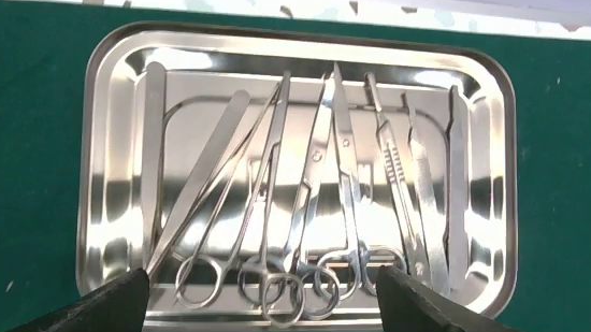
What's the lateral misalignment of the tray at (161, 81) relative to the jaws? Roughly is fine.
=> Left: 2 in.
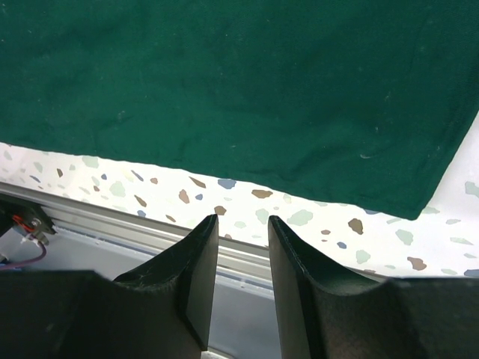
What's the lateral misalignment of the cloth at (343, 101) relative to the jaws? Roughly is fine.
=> Right: 2 in.
